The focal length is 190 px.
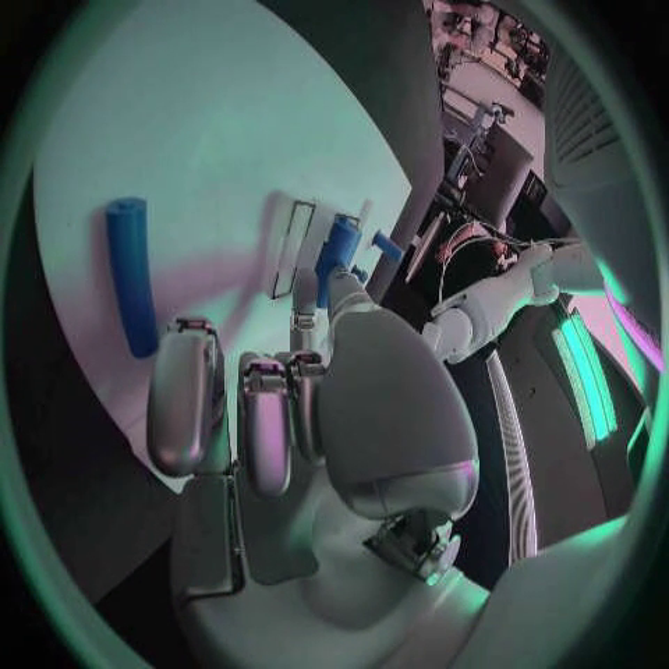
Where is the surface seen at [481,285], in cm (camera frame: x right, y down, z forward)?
(33.2, -8.6, 32.5)

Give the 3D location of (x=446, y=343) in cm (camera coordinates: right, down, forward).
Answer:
(22.6, 1.4, 32.1)

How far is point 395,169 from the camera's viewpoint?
18.0 cm

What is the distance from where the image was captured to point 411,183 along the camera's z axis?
260 millimetres

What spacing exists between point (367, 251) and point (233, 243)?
19.4 cm

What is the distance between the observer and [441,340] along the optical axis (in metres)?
0.325

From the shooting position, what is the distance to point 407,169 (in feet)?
0.701

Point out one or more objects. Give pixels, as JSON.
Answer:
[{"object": "rod", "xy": [133, 272]}]

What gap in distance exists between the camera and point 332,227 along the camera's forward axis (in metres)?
0.126

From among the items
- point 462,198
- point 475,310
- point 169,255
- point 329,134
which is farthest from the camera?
point 462,198

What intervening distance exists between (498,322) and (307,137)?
0.433 meters

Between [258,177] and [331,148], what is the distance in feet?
0.181

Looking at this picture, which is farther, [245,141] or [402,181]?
[402,181]

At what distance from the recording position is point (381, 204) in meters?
0.201

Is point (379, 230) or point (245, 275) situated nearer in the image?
point (245, 275)

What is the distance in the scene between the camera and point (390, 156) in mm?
158

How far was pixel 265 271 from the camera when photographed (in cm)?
12.0

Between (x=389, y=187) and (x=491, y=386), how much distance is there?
3.562m
